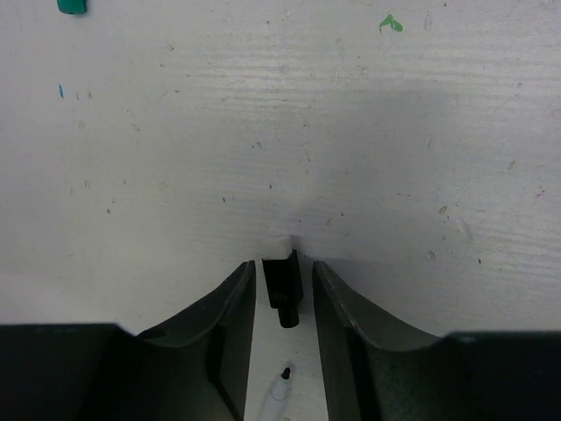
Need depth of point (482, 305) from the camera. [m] About 0.134 m.
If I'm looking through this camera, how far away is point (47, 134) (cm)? Somewhere near 18.2 cm.
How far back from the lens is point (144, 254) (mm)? Its depth is about 182 mm.
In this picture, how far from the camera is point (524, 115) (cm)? It's 11.4 cm away.
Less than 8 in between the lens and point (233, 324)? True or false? True
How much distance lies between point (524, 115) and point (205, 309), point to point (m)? Looks like 0.119 m.
